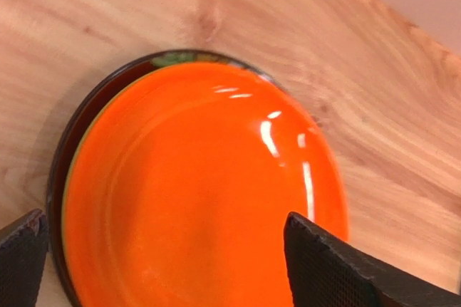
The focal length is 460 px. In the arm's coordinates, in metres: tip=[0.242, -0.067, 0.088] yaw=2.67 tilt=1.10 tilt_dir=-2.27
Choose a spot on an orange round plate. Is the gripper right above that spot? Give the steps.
Orange round plate: pixel (204, 159)
Going straight down, the gripper lands at: (110, 229)
Error right in the picture ~ 0.047 m
Error up in the picture ~ 0.035 m
Picture right, in the arm's axes = (cos(yaw), sin(yaw)) = (cos(2.67), sin(2.67)) = (-0.891, 0.454)
Picture up, in the arm's axes = (-sin(yaw), cos(yaw)) = (-0.454, -0.891)
Move = error right * picture right + error up * picture up = 0.047 * (-0.891, 0.454) + 0.035 * (-0.454, -0.891) = (-0.058, -0.010) m
Goal = tip + move = (0.242, -0.067) + (-0.058, -0.010) = (0.184, -0.077) m
Length of the move = sqrt((-0.058)**2 + (-0.010)**2) = 0.059 m
Lined up (within 0.02 m)? 0.059 >= 0.02, so no
